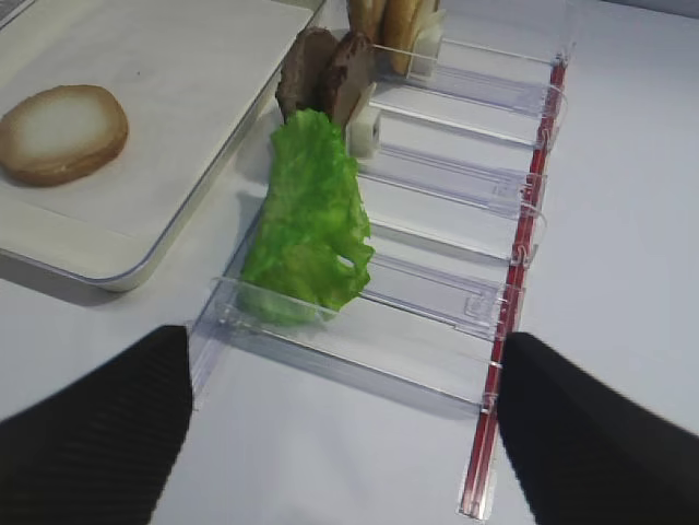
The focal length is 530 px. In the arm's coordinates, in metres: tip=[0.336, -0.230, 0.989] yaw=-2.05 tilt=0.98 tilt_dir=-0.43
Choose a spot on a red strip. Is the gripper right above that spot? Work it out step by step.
Red strip: at (486, 431)
Going straight down, the gripper lands at: (372, 501)
Error right in the image ≈ 0.065 m
Error up in the image ≈ 0.036 m
Image right, in the arm's axes = (cos(yaw), sin(yaw)) = (cos(-2.05), sin(-2.05)) = (-0.461, -0.887)
Image up, in the arm's axes = (-sin(yaw), cos(yaw)) = (0.887, -0.461)
Move = error right × image right + error up × image up = 0.065 × (-0.461, -0.887) + 0.036 × (0.887, -0.461) = (0.002, -0.074) m
New position = tip + move = (0.336, -0.230) + (0.002, -0.074) = (0.338, -0.304) m
Length of the move = √(0.002² + (-0.074)²) = 0.074 m
Lined up (within 0.02 m)? 0.074 ≥ 0.02, so no
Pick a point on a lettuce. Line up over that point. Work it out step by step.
Lettuce: at (309, 256)
Going straight down, the gripper lands at: (372, 501)
Error right in the image ≈ -0.032 m
Error up in the image ≈ 0.120 m
Image right, in the arm's axes = (cos(yaw), sin(yaw)) = (cos(-2.05), sin(-2.05)) = (-0.461, -0.887)
Image up, in the arm's axes = (-sin(yaw), cos(yaw)) = (0.887, -0.461)
Move = error right × image right + error up × image up = -0.032 × (-0.461, -0.887) + 0.120 × (0.887, -0.461) = (0.121, -0.027) m
New position = tip + move = (0.336, -0.230) + (0.121, -0.027) = (0.457, -0.257) m
Length of the move = √(0.121² + (-0.027)²) = 0.124 m
Lined up already (within 0.02 m)? 0.124 ≥ 0.02, so no
